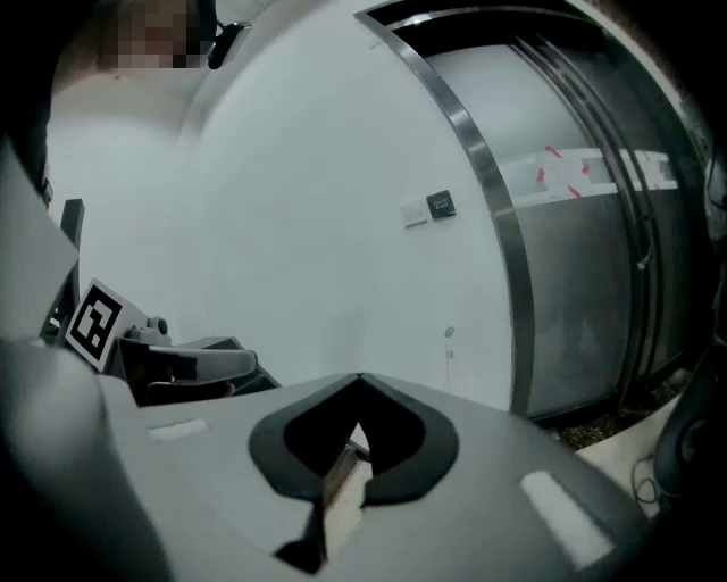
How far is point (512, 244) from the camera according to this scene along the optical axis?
1.493 ft

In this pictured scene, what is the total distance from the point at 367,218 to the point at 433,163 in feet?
1.141

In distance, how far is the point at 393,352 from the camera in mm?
702

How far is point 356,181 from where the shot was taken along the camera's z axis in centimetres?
68.3

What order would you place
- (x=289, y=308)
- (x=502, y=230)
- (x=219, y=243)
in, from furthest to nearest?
(x=219, y=243) → (x=289, y=308) → (x=502, y=230)

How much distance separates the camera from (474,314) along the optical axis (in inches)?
22.02

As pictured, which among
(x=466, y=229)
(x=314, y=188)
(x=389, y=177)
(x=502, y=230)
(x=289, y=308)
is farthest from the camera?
(x=289, y=308)

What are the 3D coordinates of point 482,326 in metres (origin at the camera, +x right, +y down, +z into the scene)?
(0.431, 0.138, 0.550)

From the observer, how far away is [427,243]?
60.3cm

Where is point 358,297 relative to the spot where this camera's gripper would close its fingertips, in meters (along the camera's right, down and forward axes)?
(-0.020, -0.018, 0.635)

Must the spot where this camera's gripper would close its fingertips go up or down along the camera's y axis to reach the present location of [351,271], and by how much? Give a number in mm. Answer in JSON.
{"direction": "up", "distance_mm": 132}

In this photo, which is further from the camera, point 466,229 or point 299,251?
point 299,251

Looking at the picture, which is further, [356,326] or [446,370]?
[356,326]

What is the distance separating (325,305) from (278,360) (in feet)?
1.965

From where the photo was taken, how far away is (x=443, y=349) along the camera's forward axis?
61.6 centimetres

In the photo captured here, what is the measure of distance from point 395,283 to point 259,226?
36.55 inches

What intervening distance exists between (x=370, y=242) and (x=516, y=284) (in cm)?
56.3

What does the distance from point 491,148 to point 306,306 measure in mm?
1096

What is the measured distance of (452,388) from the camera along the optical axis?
0.612 meters

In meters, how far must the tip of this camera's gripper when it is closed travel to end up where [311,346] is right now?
0.869

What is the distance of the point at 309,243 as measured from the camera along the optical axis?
815mm

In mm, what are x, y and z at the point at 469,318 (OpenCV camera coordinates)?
(386, 109, 567)

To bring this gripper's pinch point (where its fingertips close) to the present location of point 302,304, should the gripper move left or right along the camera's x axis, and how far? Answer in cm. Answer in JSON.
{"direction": "left", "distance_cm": 32.1}

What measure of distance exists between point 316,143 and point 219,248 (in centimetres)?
121.0

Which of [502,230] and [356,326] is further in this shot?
[356,326]

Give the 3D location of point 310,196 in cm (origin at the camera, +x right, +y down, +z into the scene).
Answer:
(-27.2, -47.1, 78.3)

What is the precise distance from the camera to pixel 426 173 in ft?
1.865
